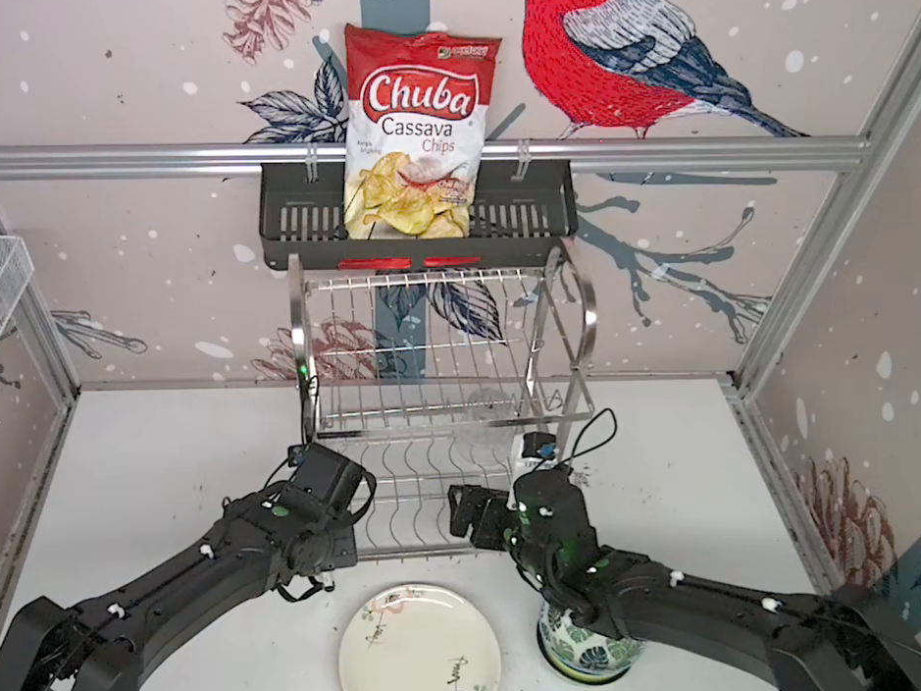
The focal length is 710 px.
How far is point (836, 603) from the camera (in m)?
0.502
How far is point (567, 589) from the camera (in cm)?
69.4
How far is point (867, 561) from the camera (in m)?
0.982
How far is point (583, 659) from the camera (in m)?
0.865
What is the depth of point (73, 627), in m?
0.481
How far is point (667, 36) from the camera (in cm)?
86.9
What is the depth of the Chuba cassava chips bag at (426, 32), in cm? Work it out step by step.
Edges: (346, 24), (505, 40)
Real size ≈ 19.0 cm
Size in pixels = √((505 − 346)² + (40 − 24)²) = 160 px
Distance from the camera = focal length × real size / size in pixels = 710 × 19.0 / 160 = 84.3 cm
